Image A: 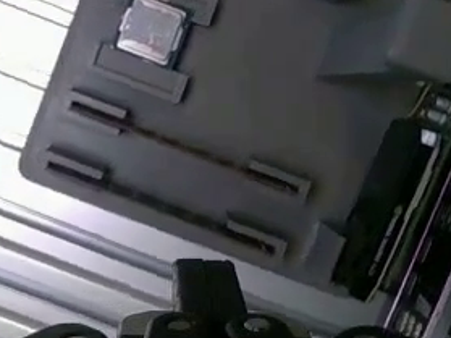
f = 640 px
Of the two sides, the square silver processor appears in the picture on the left.
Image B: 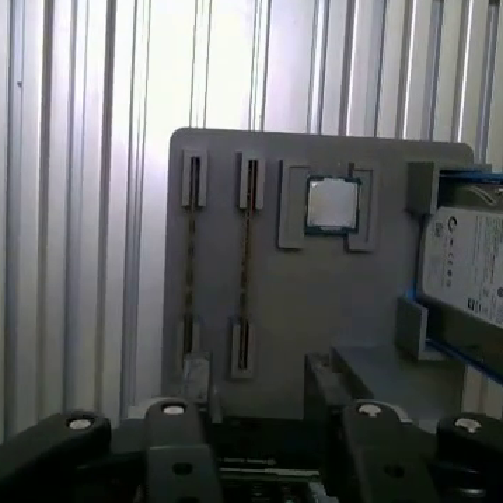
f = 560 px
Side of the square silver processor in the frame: right.
